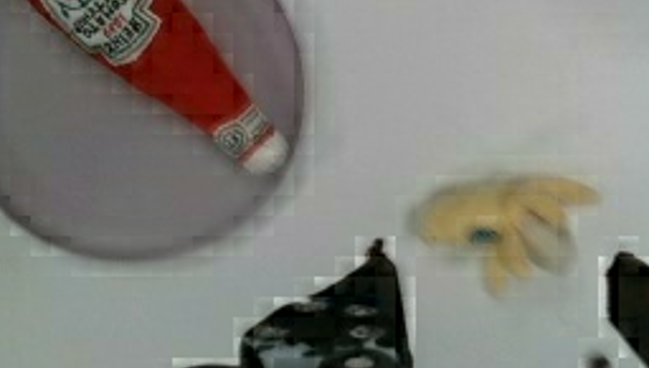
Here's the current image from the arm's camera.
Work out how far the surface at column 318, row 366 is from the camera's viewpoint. That's 4.4in.
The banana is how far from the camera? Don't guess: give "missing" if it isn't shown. Estimated at 21.6in.
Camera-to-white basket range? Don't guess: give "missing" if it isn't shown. missing
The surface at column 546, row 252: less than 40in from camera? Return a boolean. true
